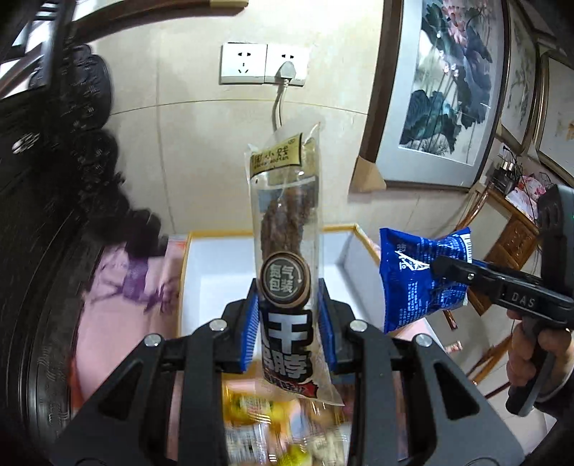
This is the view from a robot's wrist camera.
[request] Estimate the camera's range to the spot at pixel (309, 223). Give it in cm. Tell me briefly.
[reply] Close to 9.8 cm.
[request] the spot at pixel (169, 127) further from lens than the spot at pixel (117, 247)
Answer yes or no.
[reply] no
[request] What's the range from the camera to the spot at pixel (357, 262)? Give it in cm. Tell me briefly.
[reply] Close to 42.7 cm.
